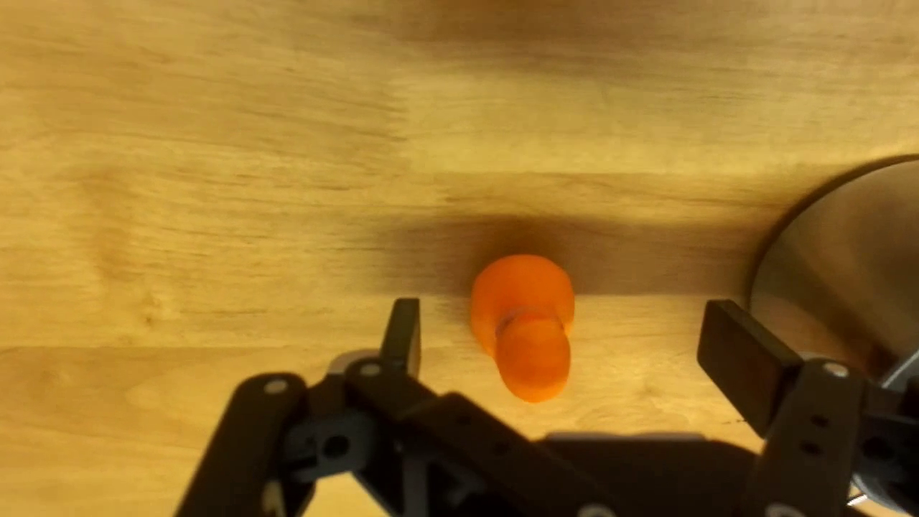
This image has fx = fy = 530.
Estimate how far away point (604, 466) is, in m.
0.088
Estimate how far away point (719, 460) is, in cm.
9.0
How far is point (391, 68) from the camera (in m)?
0.156
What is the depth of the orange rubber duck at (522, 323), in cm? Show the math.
True size ≈ 4.8 cm
Edges: (522, 255), (522, 399)
Size in pixels = 399 - 255 = 144 px
Depth = focal length · true size / size in pixels = 530 · 4.8 / 144 = 17.7 cm
